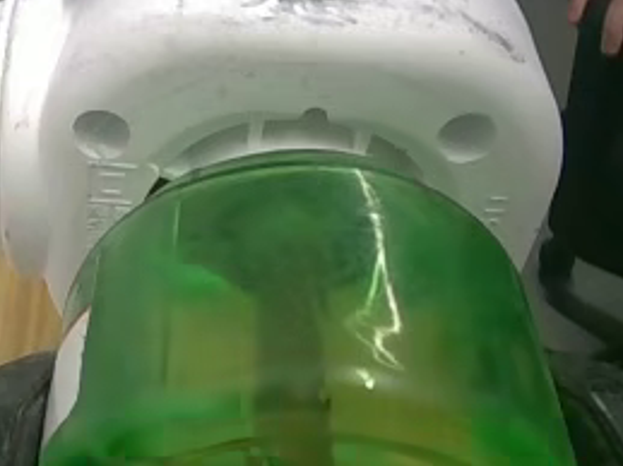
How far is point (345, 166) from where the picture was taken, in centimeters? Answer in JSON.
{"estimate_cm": 7.9}
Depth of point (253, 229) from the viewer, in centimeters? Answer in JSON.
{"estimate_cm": 7.4}
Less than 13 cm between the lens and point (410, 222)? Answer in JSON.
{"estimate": true}
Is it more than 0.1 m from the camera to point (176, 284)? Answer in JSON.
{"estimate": false}
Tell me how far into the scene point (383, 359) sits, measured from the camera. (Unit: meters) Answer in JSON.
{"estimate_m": 0.066}
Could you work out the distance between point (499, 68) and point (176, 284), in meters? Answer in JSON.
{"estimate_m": 0.034}
